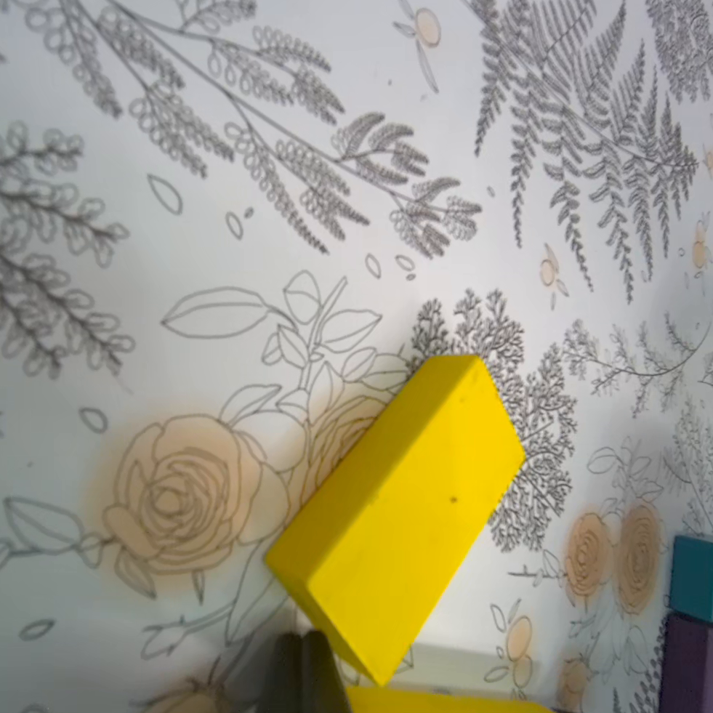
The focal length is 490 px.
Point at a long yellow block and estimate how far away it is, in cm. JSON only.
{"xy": [366, 557], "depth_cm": 9.0}
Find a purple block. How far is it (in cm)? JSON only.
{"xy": [695, 682], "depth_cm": 19.3}
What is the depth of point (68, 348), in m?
0.074
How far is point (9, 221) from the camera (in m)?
0.070
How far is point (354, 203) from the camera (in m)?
0.106
